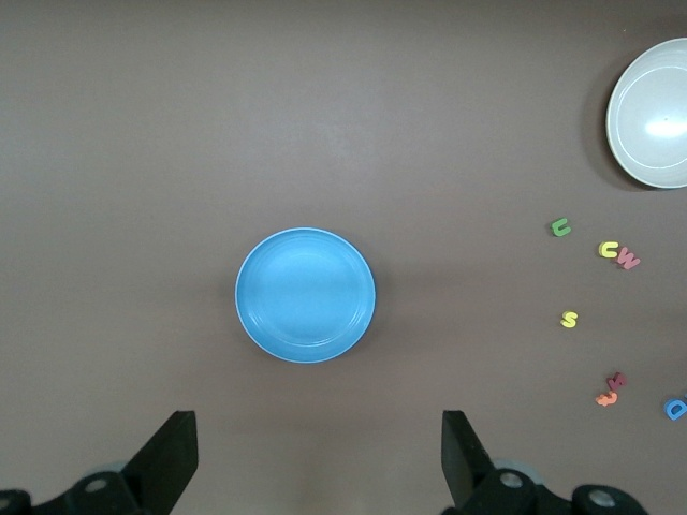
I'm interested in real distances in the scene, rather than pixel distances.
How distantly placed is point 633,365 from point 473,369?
256 mm

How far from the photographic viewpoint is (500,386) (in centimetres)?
65.0

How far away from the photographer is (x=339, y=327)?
0.61 m

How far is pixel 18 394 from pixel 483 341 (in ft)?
2.34

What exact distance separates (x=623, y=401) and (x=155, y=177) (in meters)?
0.79

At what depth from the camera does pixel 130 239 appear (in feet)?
1.94

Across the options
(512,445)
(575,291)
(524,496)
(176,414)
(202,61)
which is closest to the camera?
(524,496)

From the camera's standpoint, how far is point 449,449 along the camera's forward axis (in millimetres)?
140

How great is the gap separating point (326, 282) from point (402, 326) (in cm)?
13.2

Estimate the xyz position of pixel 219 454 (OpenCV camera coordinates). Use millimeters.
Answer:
(-202, 305, 655)

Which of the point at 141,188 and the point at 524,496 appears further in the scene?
the point at 141,188

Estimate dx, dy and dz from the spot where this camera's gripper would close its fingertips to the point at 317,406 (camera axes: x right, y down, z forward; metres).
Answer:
(-0.036, 0.161, 0.481)

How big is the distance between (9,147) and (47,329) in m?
0.26

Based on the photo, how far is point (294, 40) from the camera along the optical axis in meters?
0.55

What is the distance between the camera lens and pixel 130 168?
575 millimetres

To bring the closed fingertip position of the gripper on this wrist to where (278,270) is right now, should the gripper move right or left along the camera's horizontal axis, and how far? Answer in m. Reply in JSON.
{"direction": "left", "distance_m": 0.088}

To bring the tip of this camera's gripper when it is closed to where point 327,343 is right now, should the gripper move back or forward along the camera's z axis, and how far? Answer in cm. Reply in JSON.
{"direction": "forward", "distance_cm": 45.0}

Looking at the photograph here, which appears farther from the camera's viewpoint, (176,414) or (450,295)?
(450,295)

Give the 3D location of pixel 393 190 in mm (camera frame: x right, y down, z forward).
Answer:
(66, -102, 592)

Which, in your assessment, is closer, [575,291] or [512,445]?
[575,291]

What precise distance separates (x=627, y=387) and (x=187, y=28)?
0.84 metres

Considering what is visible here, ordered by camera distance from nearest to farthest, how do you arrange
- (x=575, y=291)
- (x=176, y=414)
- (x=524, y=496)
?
(x=524, y=496) < (x=176, y=414) < (x=575, y=291)

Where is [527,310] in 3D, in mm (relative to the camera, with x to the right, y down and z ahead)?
(274, 74, 629)

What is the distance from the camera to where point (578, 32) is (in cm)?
56.3

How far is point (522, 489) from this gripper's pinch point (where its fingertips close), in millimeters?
84

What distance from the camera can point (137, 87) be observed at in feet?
1.83

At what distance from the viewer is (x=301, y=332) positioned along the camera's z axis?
2.022ft
